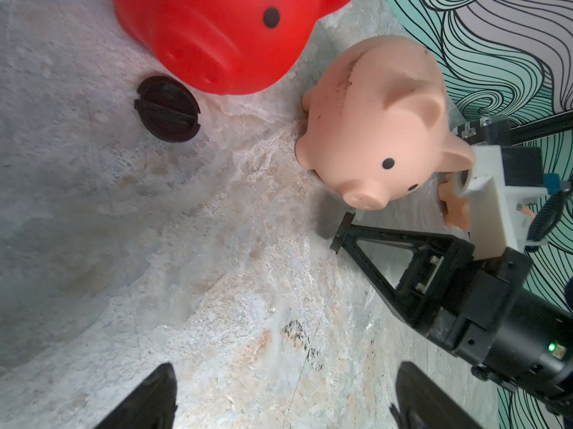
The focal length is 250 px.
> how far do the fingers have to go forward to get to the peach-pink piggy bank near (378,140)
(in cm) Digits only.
10.7
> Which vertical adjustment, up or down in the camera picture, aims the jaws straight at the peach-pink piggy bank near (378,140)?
up
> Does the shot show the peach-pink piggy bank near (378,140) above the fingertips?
yes
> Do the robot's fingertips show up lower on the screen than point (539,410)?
no
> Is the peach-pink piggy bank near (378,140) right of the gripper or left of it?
right
